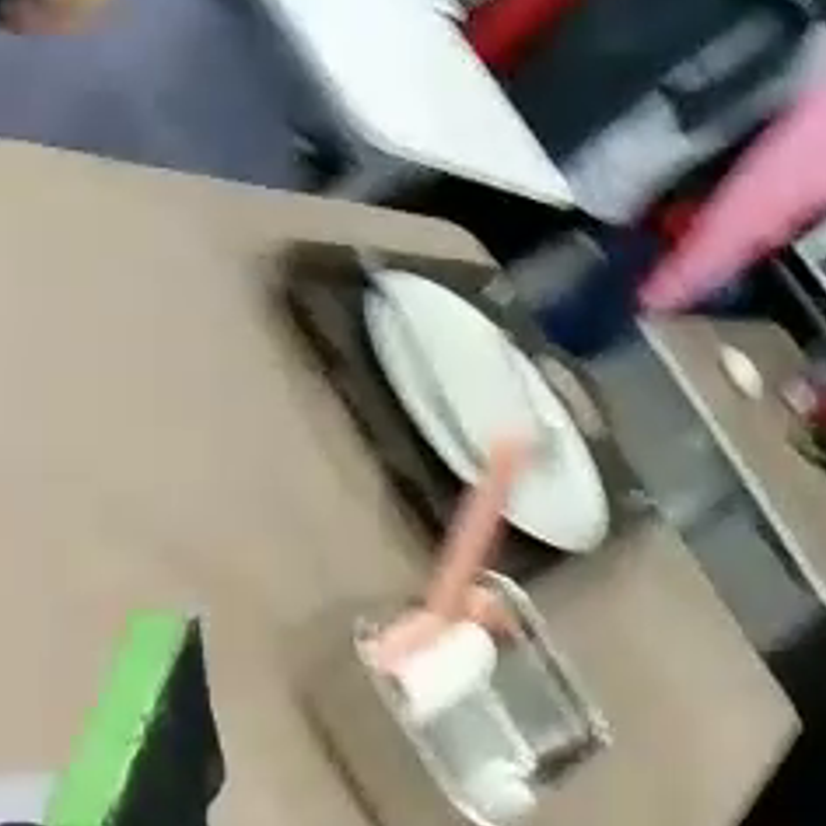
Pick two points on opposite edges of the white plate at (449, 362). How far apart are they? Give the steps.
Physical size: about 26.7 cm
Edge pixels: (371, 286), (604, 538)
Size in the image = sqrt((604 - 371)^2 + (538 - 286)^2) = 343 px
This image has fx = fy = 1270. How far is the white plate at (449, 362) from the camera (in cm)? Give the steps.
Distance from the camera = focal length * physical size / size in the image = 1270 * 26.7 / 343 = 98.9 cm
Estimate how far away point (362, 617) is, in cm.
69.7
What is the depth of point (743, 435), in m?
2.17
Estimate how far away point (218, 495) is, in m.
0.66
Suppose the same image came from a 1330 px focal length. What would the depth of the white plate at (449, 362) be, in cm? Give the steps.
Distance from the camera = focal length * physical size / size in the image = 1330 * 26.7 / 343 = 103.5 cm
